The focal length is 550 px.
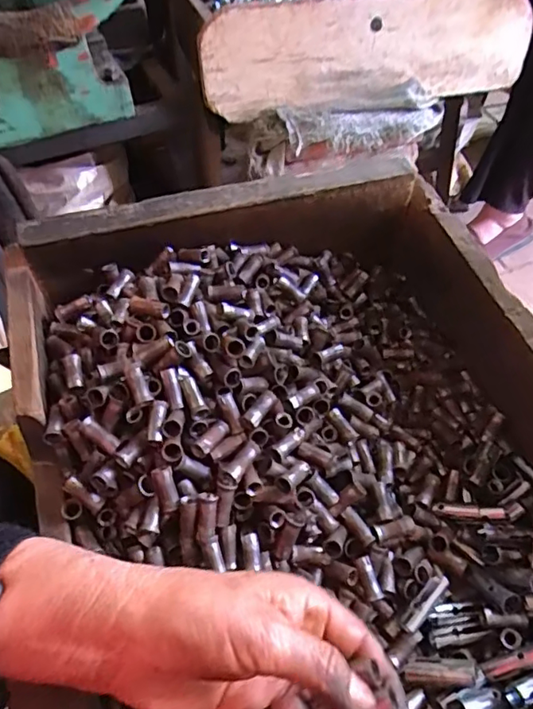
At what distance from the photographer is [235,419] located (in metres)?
0.332

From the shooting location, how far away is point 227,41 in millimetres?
737

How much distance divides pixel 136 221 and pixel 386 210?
0.198 meters

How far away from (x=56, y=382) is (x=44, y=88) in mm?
522

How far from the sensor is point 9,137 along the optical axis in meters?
0.735

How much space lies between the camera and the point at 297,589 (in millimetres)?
264

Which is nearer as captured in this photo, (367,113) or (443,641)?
(443,641)

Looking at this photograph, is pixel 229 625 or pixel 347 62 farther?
pixel 347 62

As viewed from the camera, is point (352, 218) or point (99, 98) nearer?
point (352, 218)

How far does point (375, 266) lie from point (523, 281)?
77.5 centimetres

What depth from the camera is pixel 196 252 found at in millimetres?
402

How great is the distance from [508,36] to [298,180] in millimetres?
640

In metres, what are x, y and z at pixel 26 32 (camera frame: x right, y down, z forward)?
(-0.270, -0.363, 0.625)

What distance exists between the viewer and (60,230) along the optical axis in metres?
0.385

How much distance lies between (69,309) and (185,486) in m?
0.156

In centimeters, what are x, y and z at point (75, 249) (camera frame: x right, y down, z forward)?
(-13.6, -7.4, 39.3)

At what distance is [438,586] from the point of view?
0.322 meters

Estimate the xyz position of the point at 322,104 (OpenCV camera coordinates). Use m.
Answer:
(0.084, -0.376, 0.829)

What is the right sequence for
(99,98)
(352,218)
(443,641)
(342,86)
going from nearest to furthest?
(443,641) → (352,218) → (99,98) → (342,86)

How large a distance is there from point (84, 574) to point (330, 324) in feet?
0.863

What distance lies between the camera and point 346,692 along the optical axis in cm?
22.7

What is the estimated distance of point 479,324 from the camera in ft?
1.423

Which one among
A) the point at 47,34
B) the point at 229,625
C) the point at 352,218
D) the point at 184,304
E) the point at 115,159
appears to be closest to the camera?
the point at 229,625
